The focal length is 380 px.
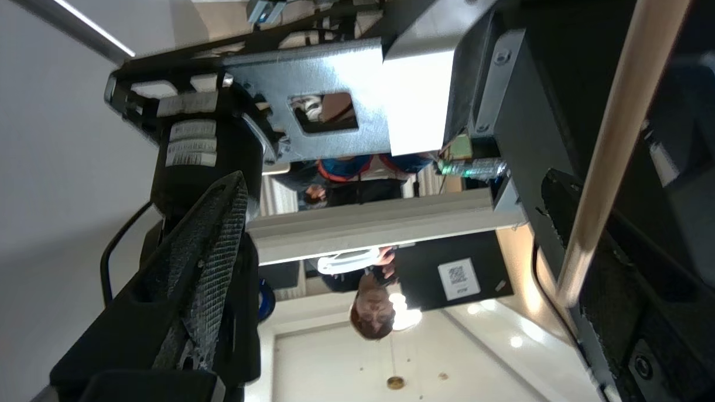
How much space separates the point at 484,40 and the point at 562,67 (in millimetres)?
58

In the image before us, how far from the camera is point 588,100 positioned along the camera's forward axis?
0.211 metres

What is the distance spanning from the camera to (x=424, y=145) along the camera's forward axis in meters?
0.344

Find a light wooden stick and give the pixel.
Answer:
(619, 138)

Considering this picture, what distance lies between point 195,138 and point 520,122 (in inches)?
9.39

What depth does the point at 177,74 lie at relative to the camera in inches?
11.10

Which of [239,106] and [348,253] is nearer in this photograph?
[239,106]

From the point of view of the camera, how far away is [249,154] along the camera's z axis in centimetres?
30.5

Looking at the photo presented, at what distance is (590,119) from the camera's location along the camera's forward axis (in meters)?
0.208

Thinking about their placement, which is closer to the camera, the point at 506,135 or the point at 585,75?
the point at 585,75

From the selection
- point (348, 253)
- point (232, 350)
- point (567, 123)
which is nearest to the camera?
point (567, 123)

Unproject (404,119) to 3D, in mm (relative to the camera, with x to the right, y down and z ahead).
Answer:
(38, -67, 314)

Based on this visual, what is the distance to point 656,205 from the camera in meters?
0.193

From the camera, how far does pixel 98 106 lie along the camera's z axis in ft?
1.492

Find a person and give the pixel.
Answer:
(373, 307)

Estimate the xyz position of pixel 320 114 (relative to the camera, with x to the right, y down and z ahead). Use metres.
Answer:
(-0.033, -0.077, 0.339)

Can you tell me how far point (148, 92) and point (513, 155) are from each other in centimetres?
29.3

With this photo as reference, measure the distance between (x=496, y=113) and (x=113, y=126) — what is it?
457 mm

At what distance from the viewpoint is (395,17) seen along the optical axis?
0.845 feet
